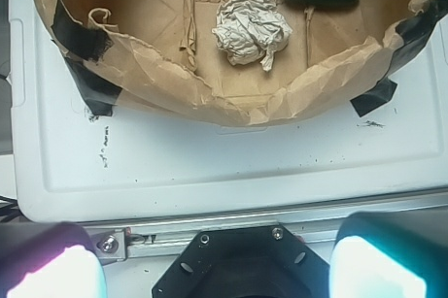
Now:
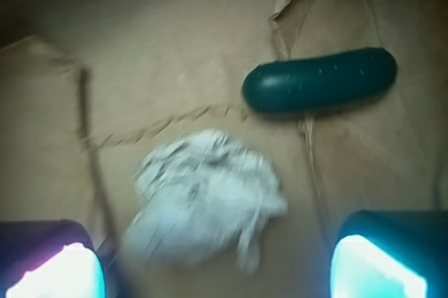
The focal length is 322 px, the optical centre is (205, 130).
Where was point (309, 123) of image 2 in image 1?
[310, 9]
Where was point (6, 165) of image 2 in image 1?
out of view
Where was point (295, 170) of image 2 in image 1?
[298, 36]
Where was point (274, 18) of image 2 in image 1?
out of view
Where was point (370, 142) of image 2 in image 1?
[340, 30]
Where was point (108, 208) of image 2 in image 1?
[194, 32]
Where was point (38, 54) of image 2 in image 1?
out of view
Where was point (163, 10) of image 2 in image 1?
out of view
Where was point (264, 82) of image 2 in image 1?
out of view
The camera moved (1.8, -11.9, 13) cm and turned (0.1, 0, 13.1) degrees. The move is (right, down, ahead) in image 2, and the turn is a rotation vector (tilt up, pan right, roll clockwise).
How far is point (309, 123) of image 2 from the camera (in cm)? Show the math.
Match in image 1: (310, 9)
Lens distortion: small
With the camera's turn undone = (310, 9) rotated by (-0.1, 0, -13.1) degrees = (280, -11)
Parallax in y = -11 - 123 = -134 px
Pixels from centre = -11 - 130 = -141 px
Depth = (focal length * move down - pixels from centre * move ahead) / parallax = (322 * (-11.9) - (-141) * 13) / (-134) = (-3831.8 - (-1833)) / (-134) = -1998.8 / (-134) = 14.9 cm
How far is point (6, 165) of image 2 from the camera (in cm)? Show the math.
Match in image 1: out of view, so can't triangulate
Depth by eye ≈ 15.5 cm
